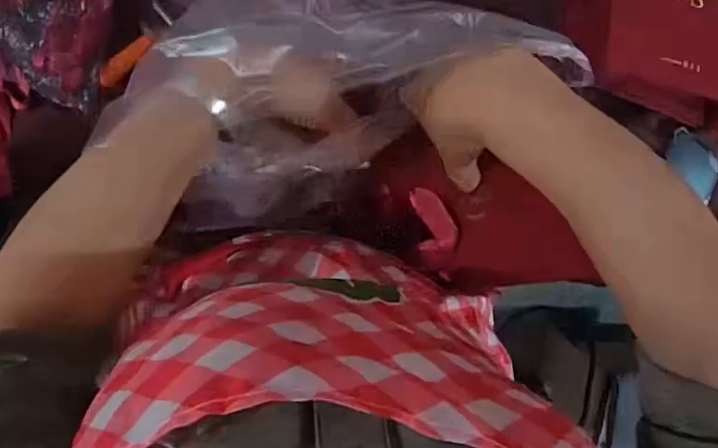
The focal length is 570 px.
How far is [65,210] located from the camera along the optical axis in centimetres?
25.4

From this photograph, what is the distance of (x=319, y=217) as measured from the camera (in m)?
0.443

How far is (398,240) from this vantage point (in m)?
0.461

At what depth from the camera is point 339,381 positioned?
0.550 feet

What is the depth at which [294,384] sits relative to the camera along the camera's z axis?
0.160 m

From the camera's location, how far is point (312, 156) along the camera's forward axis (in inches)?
14.34

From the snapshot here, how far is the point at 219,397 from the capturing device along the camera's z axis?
0.155 metres
